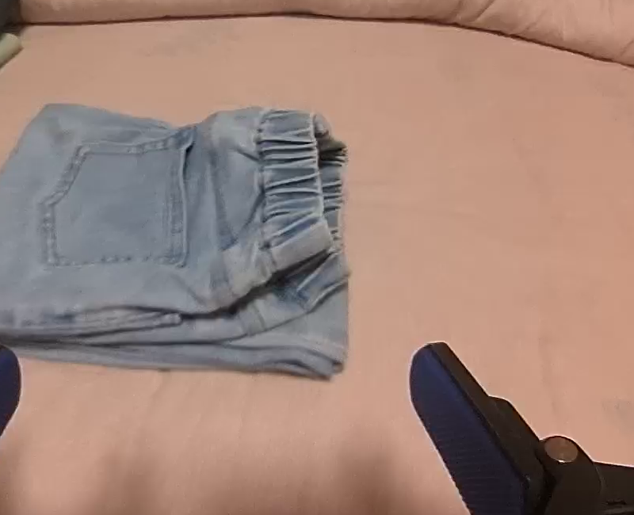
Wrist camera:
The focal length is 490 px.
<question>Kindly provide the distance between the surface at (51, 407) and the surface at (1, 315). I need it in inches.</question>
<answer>Somewhere around 2.2 in.</answer>
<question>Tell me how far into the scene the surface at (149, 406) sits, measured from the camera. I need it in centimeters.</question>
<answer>I'd say 19.4 cm.</answer>
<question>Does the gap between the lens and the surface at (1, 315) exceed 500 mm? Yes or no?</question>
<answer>no</answer>
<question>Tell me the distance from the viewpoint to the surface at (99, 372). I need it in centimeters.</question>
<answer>Around 20.1 cm.</answer>
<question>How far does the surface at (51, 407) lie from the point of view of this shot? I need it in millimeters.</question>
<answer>I'd estimate 187 mm.</answer>
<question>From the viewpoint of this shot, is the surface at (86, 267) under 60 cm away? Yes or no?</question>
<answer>yes</answer>
